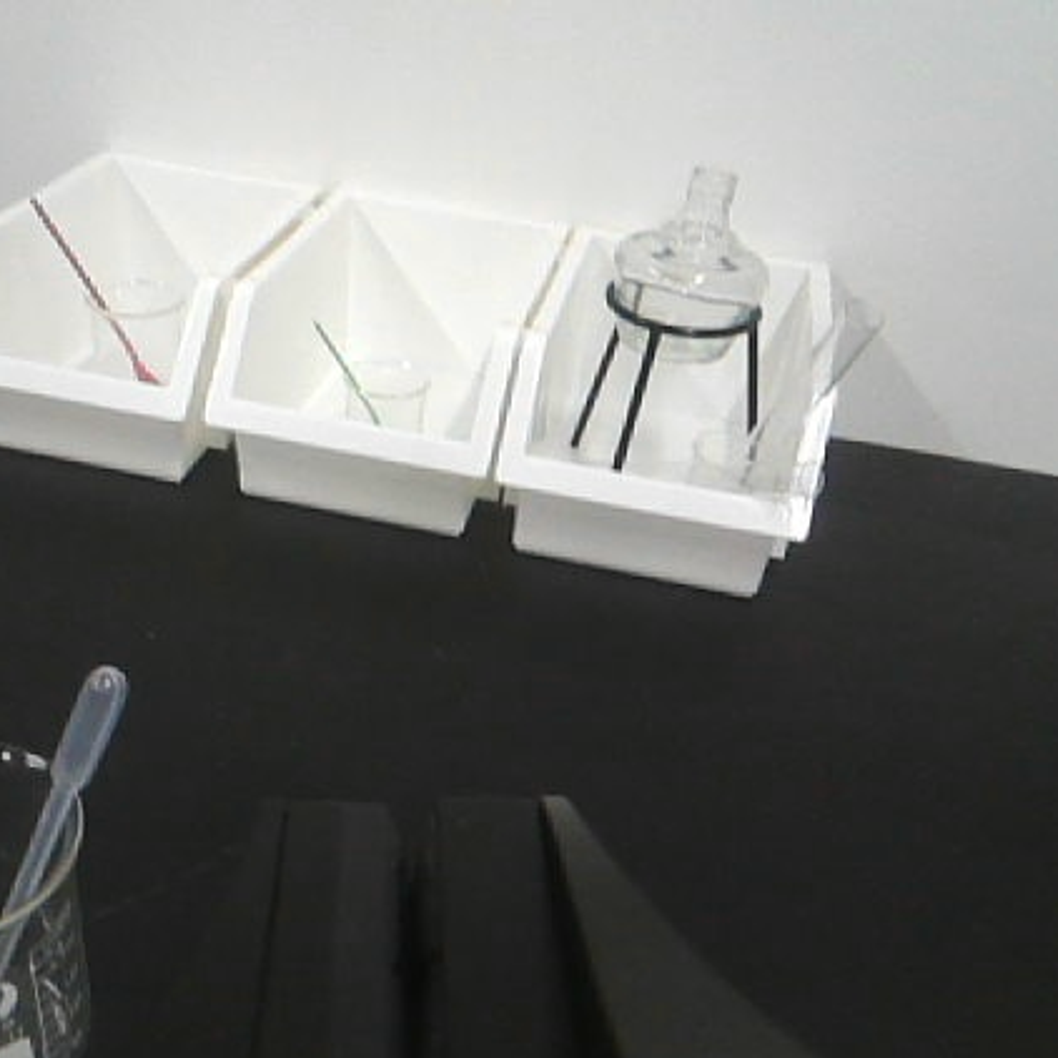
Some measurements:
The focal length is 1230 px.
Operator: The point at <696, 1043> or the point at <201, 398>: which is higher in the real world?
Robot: the point at <696, 1043>
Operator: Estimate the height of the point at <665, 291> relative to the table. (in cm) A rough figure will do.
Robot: ~14 cm
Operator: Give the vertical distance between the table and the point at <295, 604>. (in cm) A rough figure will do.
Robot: ~0 cm
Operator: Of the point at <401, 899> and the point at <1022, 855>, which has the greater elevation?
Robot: the point at <401, 899>
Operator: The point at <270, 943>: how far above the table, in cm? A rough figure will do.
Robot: ~28 cm
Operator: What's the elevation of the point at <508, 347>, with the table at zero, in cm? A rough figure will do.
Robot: ~11 cm
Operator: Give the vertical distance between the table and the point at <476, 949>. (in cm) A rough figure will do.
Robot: ~27 cm
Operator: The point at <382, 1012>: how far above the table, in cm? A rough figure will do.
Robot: ~28 cm
